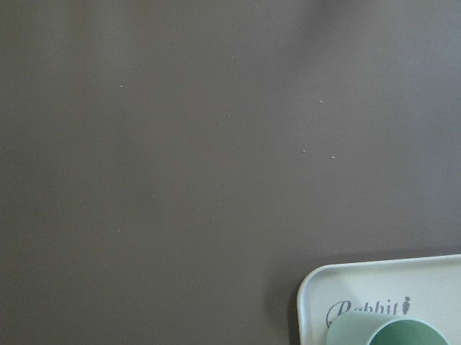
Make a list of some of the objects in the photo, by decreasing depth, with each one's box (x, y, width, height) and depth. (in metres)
1. white tray: [297, 254, 164, 91], 0.330 m
2. green cup: [326, 311, 123, 34], 0.274 m

